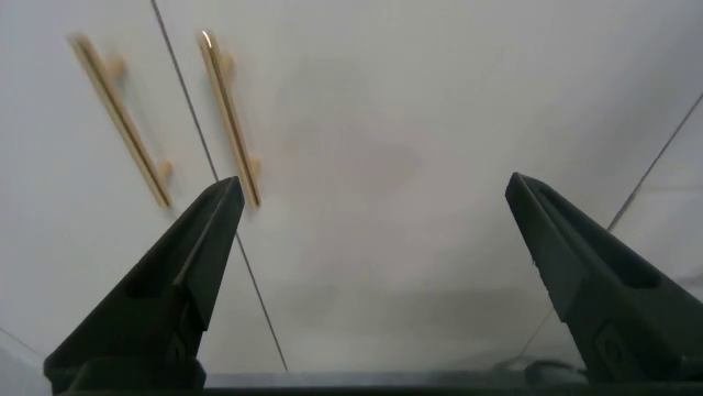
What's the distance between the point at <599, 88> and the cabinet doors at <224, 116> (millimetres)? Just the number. 274
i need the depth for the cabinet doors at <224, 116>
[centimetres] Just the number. 24.9
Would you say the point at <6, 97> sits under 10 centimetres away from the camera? No
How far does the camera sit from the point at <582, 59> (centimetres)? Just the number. 24.6
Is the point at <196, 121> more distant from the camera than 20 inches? No
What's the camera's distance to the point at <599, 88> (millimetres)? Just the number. 262
